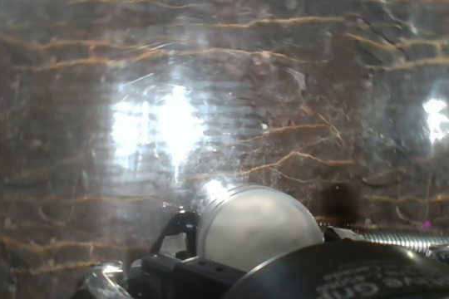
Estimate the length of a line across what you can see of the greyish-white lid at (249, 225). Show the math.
True size ≈ 6.0 cm
Edge pixels: (197, 247), (302, 205)
Apparent size = sqrt((302 - 197)^2 + (247 - 205)^2) = 113 px
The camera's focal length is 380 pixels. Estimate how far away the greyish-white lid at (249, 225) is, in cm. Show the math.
Depth = focal length * true size / apparent size = 380 * 6.0 / 113 = 20.2 cm
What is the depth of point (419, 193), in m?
0.277
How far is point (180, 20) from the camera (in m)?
0.279
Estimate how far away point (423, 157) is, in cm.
27.9
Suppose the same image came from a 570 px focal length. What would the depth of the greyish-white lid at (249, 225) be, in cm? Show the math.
Depth = focal length * true size / apparent size = 570 * 6.0 / 113 = 30.3 cm
